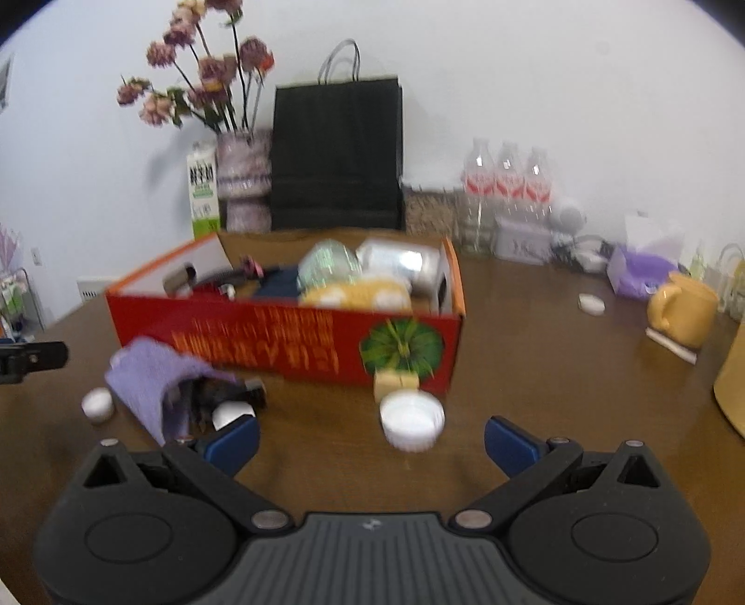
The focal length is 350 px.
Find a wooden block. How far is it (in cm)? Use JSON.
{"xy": [389, 381], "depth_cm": 24.6}
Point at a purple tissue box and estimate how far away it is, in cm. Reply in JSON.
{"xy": [634, 274], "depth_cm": 45.3}
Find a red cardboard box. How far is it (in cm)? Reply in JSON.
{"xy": [306, 343], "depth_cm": 25.3}
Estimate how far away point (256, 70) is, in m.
0.474
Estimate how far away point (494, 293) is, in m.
0.445
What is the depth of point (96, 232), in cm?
88.2
